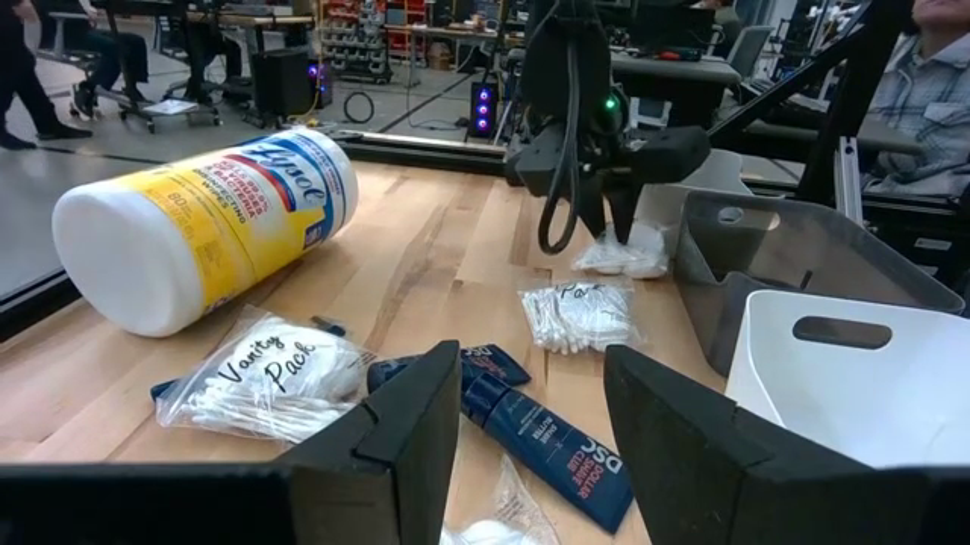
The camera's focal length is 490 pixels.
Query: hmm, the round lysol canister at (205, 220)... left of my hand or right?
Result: left
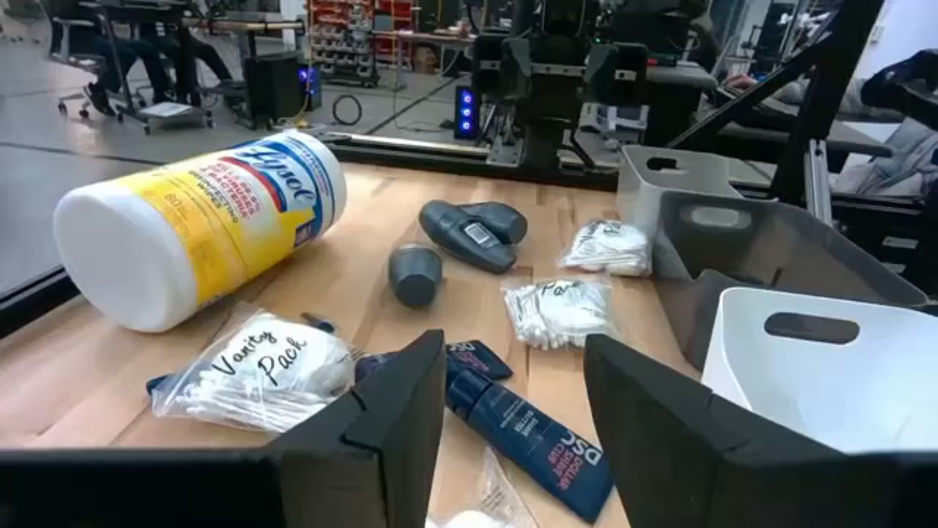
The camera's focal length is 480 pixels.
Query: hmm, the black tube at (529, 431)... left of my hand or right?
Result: right
